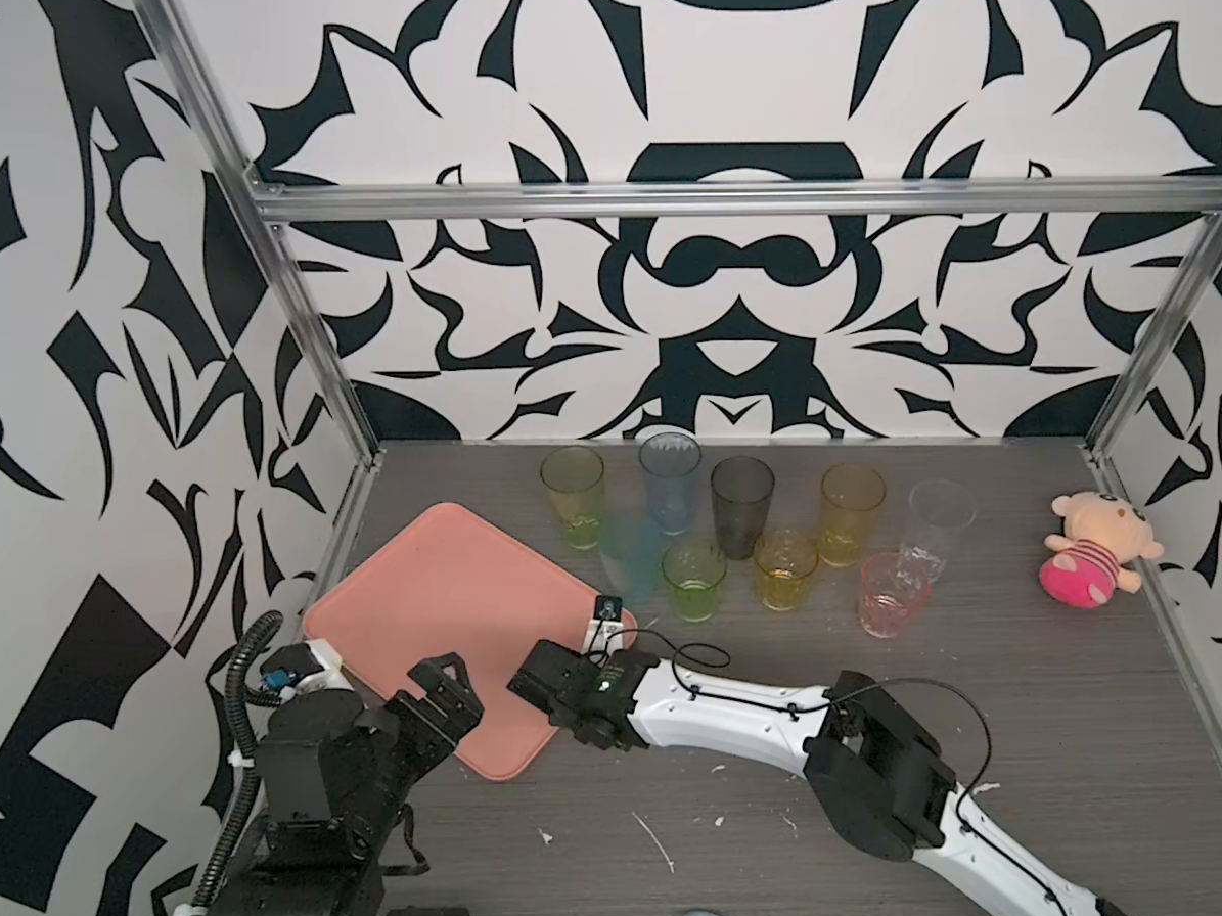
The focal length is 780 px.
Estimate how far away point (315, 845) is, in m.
0.485
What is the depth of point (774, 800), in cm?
88.3
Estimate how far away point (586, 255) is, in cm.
103.9
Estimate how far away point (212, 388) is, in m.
0.899
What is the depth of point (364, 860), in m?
0.485
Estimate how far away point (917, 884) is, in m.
0.822
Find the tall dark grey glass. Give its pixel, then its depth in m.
(742, 487), 1.022 m
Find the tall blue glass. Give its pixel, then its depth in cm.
(670, 460), 106.6 cm
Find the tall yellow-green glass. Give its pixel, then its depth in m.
(572, 474), 1.015 m
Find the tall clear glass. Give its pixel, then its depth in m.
(940, 508), 0.983 m
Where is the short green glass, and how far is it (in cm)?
(691, 567), 106.0 cm
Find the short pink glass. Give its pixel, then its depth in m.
(895, 584), 1.031 m
